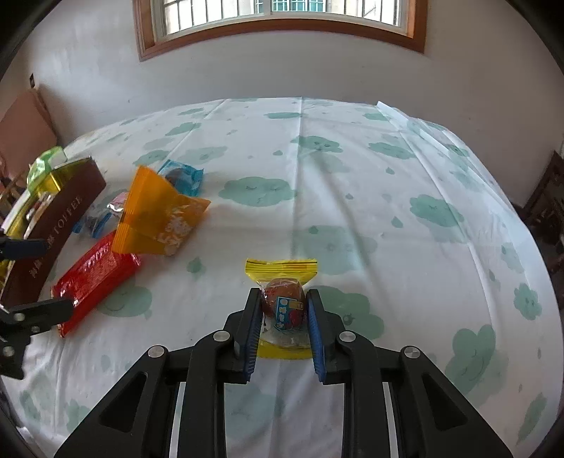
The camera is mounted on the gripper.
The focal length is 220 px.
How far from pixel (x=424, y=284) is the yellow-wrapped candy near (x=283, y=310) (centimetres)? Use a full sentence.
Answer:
The segment joining the yellow-wrapped candy near (x=283, y=310) and pixel (x=424, y=284) has a length of 10.8 cm.
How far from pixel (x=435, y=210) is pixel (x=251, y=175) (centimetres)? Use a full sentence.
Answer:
The segment joining pixel (x=251, y=175) and pixel (x=435, y=210) has a length of 19.6 cm.
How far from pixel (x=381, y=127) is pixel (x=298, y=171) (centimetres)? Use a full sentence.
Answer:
The segment joining pixel (x=298, y=171) and pixel (x=381, y=127) has a length of 22.0 cm.
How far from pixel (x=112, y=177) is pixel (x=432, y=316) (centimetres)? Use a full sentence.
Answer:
The segment joining pixel (x=432, y=316) and pixel (x=112, y=177) has a length of 40.7 cm.
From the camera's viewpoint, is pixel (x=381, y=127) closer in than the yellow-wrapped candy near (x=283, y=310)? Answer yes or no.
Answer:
no
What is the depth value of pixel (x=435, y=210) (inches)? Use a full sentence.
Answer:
The range from the camera to pixel (x=435, y=210) is 7.2 in.
